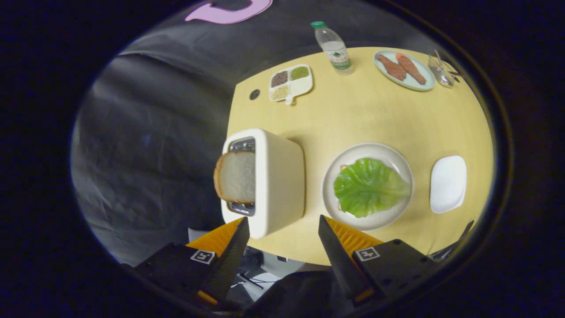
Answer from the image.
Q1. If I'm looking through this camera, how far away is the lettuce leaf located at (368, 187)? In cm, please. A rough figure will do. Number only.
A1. 26

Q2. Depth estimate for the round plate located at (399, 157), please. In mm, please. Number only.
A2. 229

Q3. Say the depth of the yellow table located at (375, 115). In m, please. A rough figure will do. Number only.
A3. 0.29

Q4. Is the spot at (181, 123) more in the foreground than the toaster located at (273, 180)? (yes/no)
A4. no

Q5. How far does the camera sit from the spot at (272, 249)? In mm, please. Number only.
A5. 385

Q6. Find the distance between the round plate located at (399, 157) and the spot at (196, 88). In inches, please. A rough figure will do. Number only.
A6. 34

